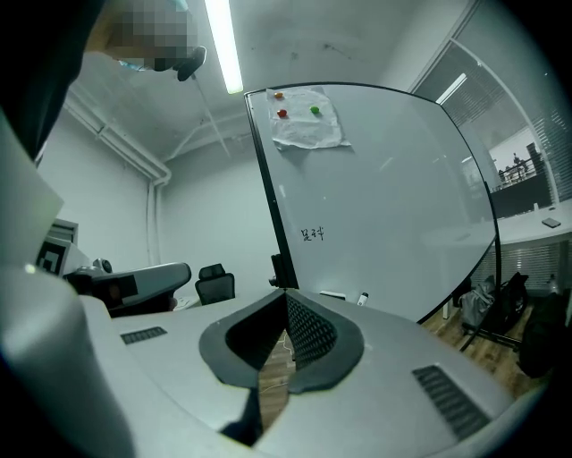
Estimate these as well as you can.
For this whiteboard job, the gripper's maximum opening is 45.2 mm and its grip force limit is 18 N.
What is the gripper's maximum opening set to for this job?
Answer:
The gripper's maximum opening is set to 45.2 mm.
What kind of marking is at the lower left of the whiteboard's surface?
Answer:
Small dark handwritten characters
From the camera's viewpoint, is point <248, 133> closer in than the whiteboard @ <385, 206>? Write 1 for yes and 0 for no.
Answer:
0
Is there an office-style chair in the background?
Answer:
Yes, a dark office-style chair is in the background.
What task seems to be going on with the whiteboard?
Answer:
The gripper seems to be facing the whiteboard, perhaps to wipe it or handle something on it, though the exact task isn't clear.
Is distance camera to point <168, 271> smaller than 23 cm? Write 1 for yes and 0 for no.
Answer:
1
